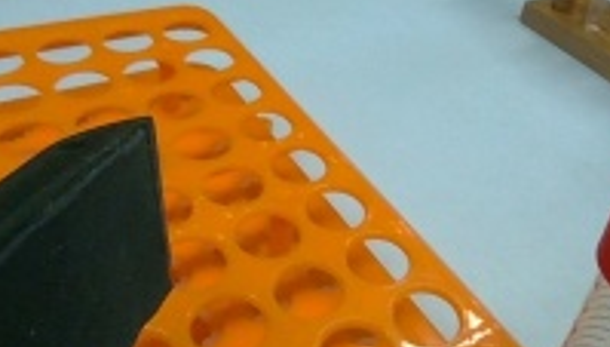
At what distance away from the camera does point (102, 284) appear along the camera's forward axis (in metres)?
0.080

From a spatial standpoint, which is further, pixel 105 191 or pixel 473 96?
pixel 473 96

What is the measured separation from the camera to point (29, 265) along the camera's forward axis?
68mm

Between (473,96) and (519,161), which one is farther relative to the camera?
(473,96)

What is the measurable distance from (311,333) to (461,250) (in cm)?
10.8

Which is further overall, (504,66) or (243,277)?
(504,66)

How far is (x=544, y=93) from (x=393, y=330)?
226 mm

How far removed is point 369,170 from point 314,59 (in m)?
0.090

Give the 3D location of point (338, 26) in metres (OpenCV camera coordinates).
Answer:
(0.020, -0.085, 0.385)

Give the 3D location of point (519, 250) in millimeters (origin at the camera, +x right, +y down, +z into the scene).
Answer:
(87, 31, 262)

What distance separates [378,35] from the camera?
0.381m

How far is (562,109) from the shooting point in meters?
0.343

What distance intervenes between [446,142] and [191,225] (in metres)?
0.154

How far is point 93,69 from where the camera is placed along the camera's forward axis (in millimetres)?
248

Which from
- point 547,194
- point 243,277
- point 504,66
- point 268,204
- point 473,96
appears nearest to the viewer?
point 243,277

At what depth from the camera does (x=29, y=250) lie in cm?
6.8

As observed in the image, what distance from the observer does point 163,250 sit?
93 millimetres

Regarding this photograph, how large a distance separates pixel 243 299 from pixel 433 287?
0.051 m

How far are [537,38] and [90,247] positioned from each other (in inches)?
14.82

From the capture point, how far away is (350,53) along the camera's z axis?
1.191 ft

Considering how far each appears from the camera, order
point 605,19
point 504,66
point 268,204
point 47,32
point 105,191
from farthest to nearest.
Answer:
point 605,19, point 504,66, point 47,32, point 268,204, point 105,191

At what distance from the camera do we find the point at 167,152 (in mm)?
217

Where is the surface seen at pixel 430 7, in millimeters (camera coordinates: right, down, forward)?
(81, -106, 416)
